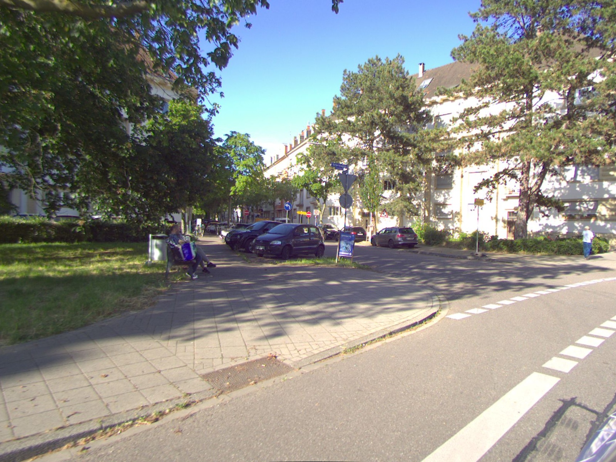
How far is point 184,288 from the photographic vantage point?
7636mm

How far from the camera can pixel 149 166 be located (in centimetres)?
1121

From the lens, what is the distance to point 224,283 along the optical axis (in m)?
8.35

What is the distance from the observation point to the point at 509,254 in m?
20.7

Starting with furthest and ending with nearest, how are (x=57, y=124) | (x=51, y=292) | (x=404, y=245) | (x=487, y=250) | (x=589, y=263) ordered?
(x=404, y=245) > (x=487, y=250) > (x=589, y=263) > (x=57, y=124) > (x=51, y=292)

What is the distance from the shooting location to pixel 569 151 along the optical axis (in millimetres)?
19325

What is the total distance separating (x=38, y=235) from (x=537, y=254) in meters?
26.0

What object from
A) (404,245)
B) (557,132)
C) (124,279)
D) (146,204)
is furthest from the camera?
(404,245)

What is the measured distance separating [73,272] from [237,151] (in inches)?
1370

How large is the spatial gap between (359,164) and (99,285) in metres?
38.9

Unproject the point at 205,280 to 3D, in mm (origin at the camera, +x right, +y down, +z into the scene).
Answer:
(-2322, 1080, 8686)

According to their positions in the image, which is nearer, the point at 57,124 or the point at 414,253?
the point at 57,124

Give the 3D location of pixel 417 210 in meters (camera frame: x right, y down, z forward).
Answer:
(10.67, -1.94, 37.00)

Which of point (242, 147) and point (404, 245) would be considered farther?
point (242, 147)

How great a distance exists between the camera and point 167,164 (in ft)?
41.5

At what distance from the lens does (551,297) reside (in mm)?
8407

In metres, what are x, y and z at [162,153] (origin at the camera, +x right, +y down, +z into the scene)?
(-4.70, -2.41, 12.44)

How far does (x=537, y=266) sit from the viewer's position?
605 inches

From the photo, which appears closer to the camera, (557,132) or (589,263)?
(589,263)

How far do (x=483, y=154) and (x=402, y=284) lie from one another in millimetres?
14174

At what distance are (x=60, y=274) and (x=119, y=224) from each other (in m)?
12.9

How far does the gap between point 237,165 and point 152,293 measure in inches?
1485

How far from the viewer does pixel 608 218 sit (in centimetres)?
3018
